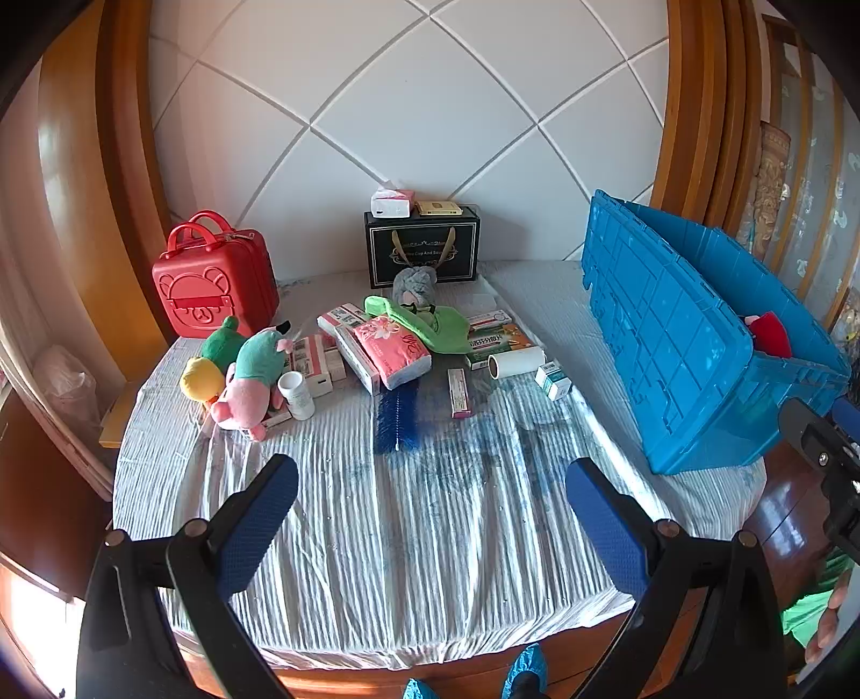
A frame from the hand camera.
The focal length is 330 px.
Operator: To wedge a folded napkin into the gap between the white paper roll and the white bottle at pixel (297, 395), which side of the white bottle at pixel (297, 395) should it go against, from the camera's view: right or left?
Robot: right
Operator: Which is horizontally closer to the left edge of the image, the white paper roll or the white bottle at pixel (297, 395)?
Robot: the white bottle
